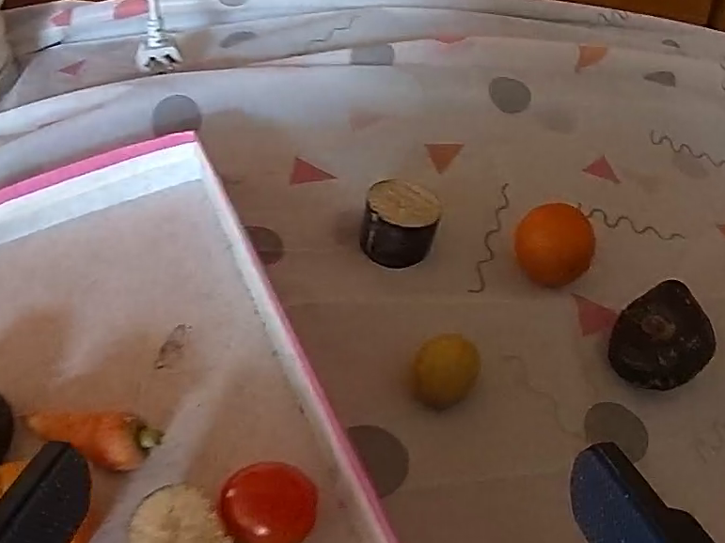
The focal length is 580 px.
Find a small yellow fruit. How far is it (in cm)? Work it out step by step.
Pixel: (446, 368)
Edges: (427, 405), (461, 336)
Span in the image = sqrt((461 - 427)**2 + (405 - 336)**2) = 77 px
Physical span ~ 2.9 cm
Depth = focal length * physical span / span in the image = 580 * 2.9 / 77 = 21.8 cm
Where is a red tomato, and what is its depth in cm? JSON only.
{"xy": [268, 504], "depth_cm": 16.8}
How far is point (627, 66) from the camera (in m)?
0.377
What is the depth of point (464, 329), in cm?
24.9
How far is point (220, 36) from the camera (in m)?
0.447
